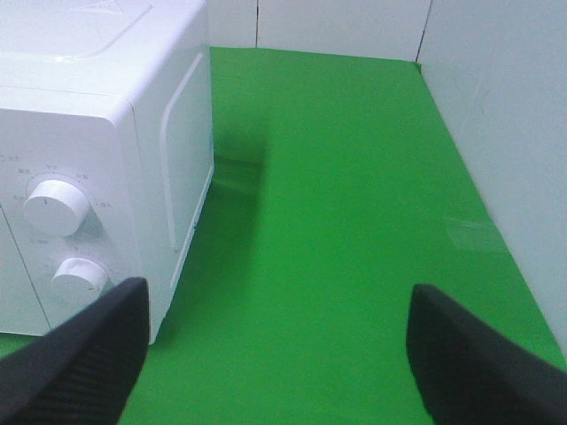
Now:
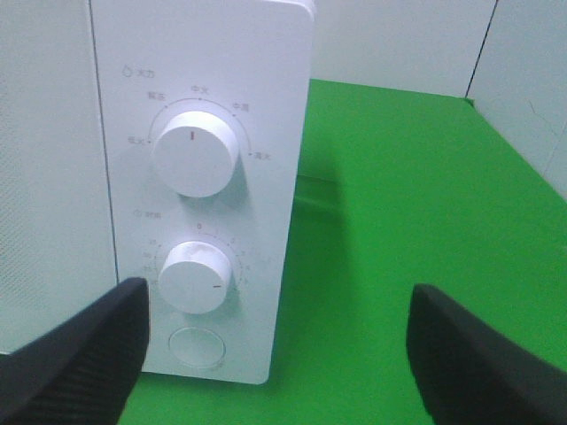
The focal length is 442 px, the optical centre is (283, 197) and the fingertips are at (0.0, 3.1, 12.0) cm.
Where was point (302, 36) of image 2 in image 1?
[110, 135]
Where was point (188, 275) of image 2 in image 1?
[69, 282]
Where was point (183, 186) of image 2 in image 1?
[49, 231]
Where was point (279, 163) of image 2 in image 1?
[119, 209]
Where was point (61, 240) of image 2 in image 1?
out of view
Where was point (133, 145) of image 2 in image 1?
[17, 200]
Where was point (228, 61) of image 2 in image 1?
[65, 150]
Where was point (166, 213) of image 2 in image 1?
[51, 241]
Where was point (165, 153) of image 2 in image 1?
[30, 212]
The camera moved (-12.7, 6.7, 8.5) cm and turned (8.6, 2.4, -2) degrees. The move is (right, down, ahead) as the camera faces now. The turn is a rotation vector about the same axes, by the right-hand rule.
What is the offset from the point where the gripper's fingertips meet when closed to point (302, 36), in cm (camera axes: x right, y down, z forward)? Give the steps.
Same point in image 1: (110, 135)
Lens distortion: small
Corrected for the turn = (110, 135) rotated by (-8.6, -2.4, 2) degrees = (91, 195)
Disparity in x = 91 - 302 = -211 px
Pixels from centre = 91 - 283 = -192 px
Depth = (focal length * move right - pixels from centre * move ahead) / disparity = (442 * (-12.7) - (-192) * 8.5) / (-211) = (-5613.4 - (-1632)) / (-211) = -3981.4 / (-211) = 18.9 cm
Right of the camera = (x - centre x) * depth / focal length = (302 - 283) * 18.9 / 442 = 0.8 cm
Down from the camera = (y - centre y) * depth / focal length = (36 - 197) * 18.9 / 442 = -6.9 cm
Offset = (right, down, depth) - fingertips = (0.8, -6.9, 18.9) - (0.0, 3.1, 12.0) = (0.8, -10.0, 6.9) cm
Between the fingers? no
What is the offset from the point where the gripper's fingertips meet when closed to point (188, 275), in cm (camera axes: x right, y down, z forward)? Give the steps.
Same point in image 1: (69, 282)
Lens distortion: small
Corrected for the turn = (69, 282) rotated by (-8.6, -2.4, 2) degrees = (32, 348)
Disparity in x = 32 - 188 = -156 px
Pixels from centre = 32 - 283 = -251 px
Depth = (focal length * move right - pixels from centre * move ahead) / disparity = (442 * (-12.7) - (-251) * 8.5) / (-156) = (-5613.4 - (-2133.5)) / (-156) = -3479.9 / (-156) = 22.3 cm
Right of the camera = (x - centre x) * depth / focal length = (188 - 283) * 22.3 / 442 = -4.8 cm
Down from the camera = (y - centre y) * depth / focal length = (275 - 197) * 22.3 / 442 = 3.9 cm
Offset = (right, down, depth) - fingertips = (-4.8, 3.9, 22.3) - (0.0, 3.1, 12.0) = (-4.8, 0.8, 10.3) cm
Between the fingers? no
